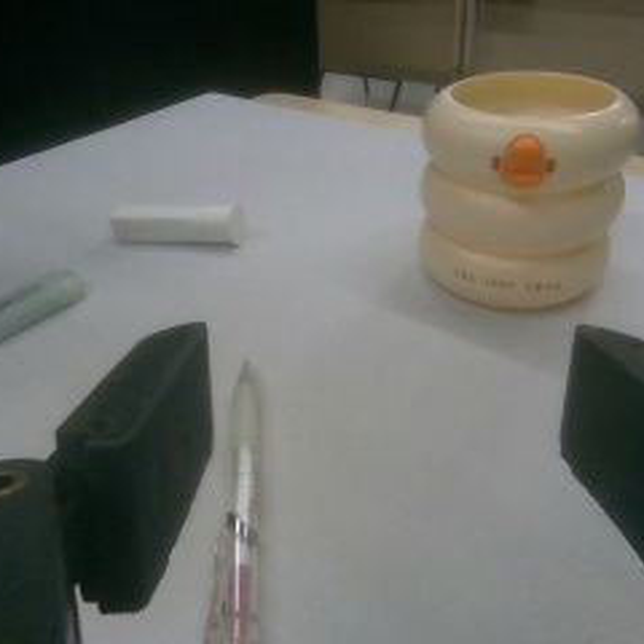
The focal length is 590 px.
<question>How wide is the cream ringed ceramic pen holder seen at (529, 132), so I know how far to open the claw?</question>
<answer>9.8 cm</answer>
<question>Checking: how far is the cream ringed ceramic pen holder seen at (529, 132) from my camera right now?</question>
<answer>25.2 cm</answer>
